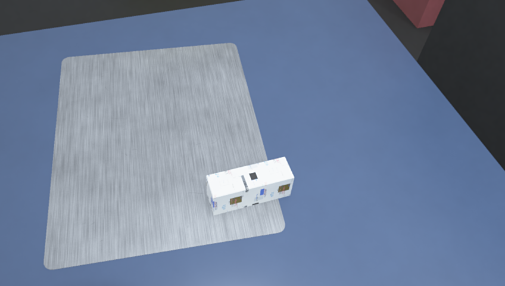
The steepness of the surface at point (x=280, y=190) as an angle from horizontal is 90 degrees.
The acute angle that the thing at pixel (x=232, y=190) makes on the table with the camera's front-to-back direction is 68 degrees.
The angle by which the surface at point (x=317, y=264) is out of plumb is 90 degrees.
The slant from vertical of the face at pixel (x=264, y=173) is 90 degrees.
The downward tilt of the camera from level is 52 degrees.
